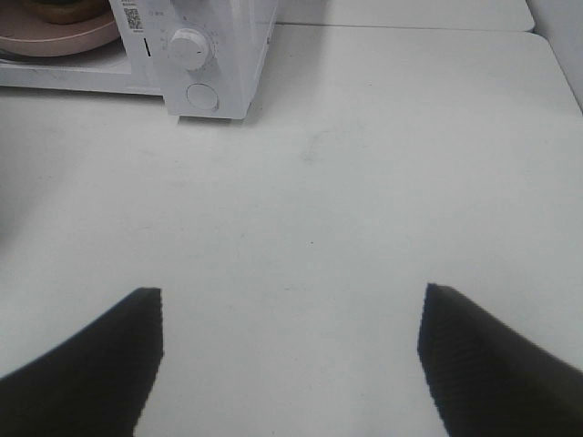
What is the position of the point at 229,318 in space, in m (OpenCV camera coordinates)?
(-0.053, 0.099, 0.384)

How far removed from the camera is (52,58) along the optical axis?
55.2cm

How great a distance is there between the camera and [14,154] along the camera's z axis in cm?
51.9

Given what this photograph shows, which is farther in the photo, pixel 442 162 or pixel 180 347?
pixel 442 162

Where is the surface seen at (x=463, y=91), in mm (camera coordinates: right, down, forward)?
(215, -138, 575)

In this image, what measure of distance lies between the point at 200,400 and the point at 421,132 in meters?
0.366

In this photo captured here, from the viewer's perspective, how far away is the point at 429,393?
342 millimetres

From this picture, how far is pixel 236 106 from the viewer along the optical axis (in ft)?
1.672

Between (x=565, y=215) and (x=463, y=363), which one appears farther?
(x=565, y=215)

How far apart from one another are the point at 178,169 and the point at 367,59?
305 millimetres

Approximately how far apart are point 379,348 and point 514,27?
0.539 meters

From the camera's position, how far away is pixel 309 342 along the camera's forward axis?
0.369m

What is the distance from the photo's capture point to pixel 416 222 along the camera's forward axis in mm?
445

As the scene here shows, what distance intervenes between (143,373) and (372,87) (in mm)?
530

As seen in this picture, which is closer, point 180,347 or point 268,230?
point 180,347

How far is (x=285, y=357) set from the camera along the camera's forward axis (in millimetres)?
362

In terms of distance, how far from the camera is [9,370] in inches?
14.13
